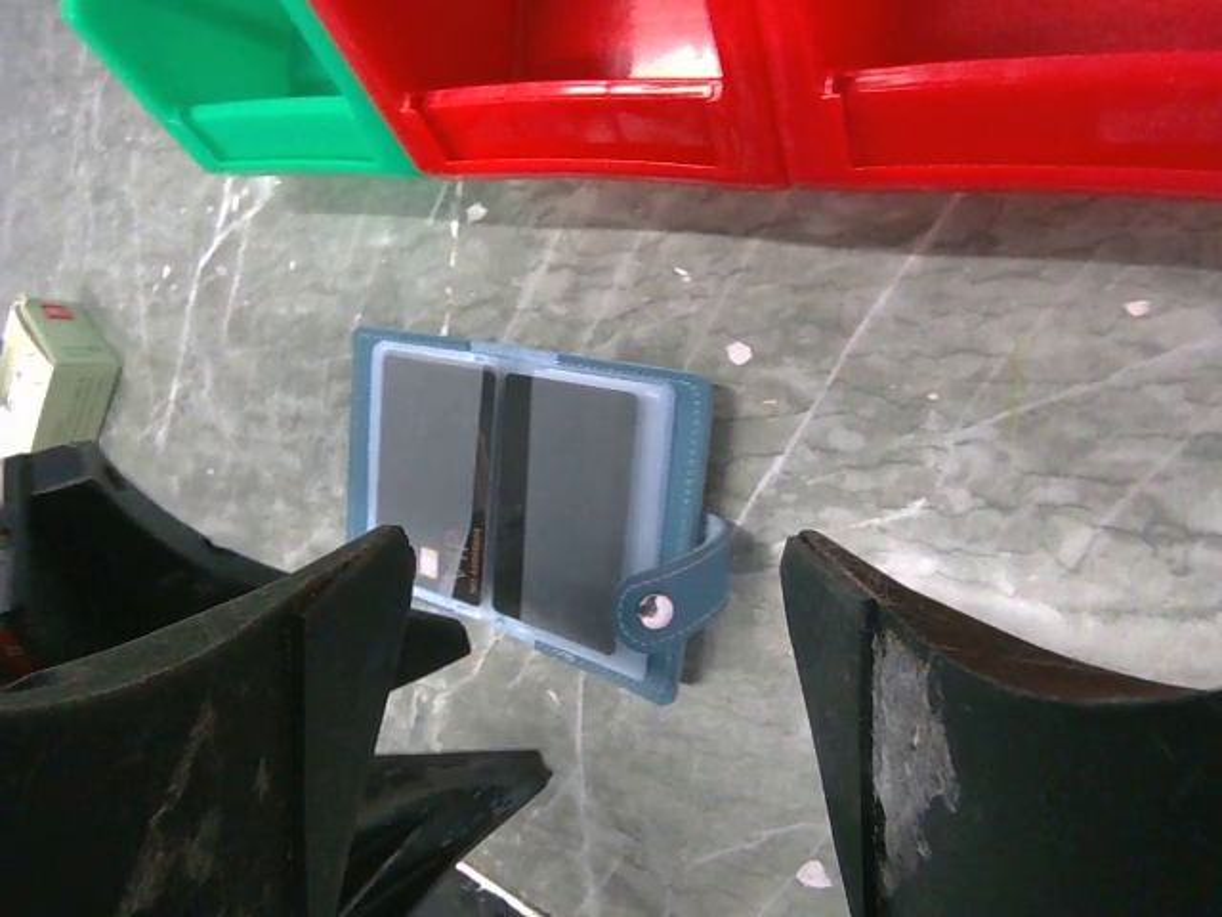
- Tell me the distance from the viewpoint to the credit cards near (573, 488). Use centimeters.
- Around 24.4 centimeters
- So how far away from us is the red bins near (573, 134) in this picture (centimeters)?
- Around 19.6 centimeters
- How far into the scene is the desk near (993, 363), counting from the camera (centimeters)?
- Around 18.7 centimeters
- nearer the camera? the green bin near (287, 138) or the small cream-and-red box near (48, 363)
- The green bin
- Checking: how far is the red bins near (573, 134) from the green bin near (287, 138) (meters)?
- Around 0.121 meters
